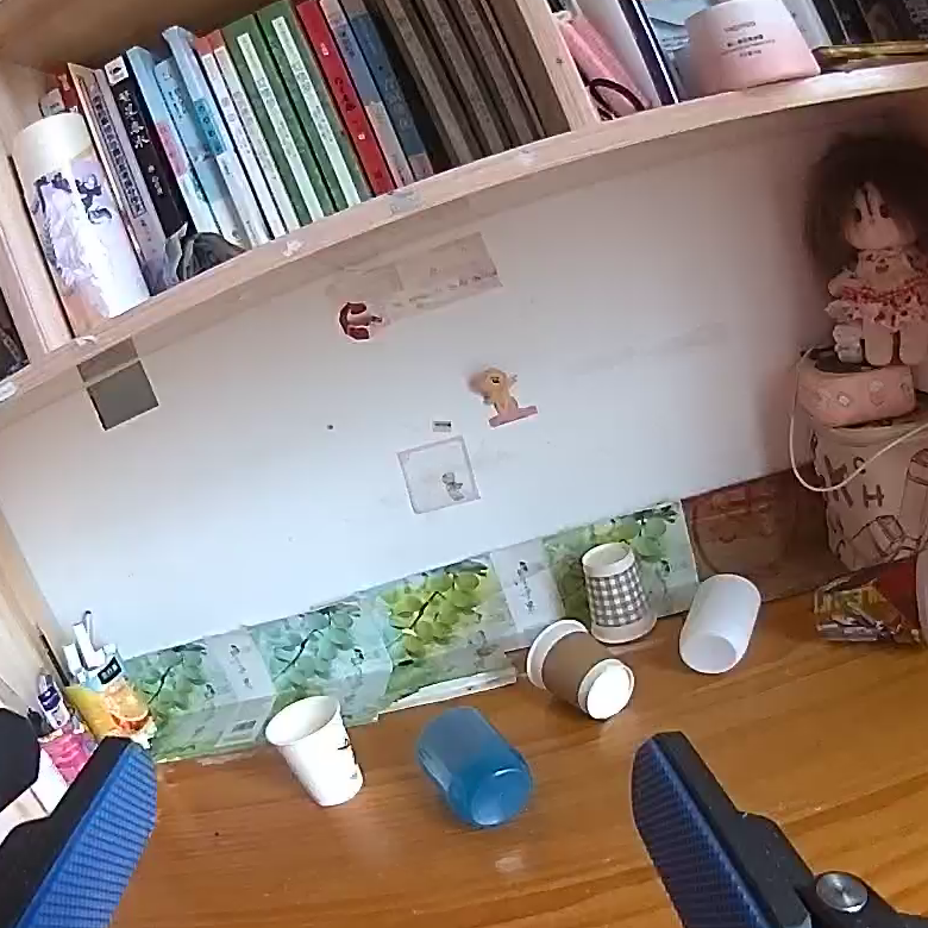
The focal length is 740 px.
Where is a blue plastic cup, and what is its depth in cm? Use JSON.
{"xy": [481, 777], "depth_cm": 53.7}
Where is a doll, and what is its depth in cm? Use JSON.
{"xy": [891, 230], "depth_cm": 50.2}
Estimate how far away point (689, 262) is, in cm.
64.3
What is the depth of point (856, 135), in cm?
53.7
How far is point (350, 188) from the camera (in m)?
0.524
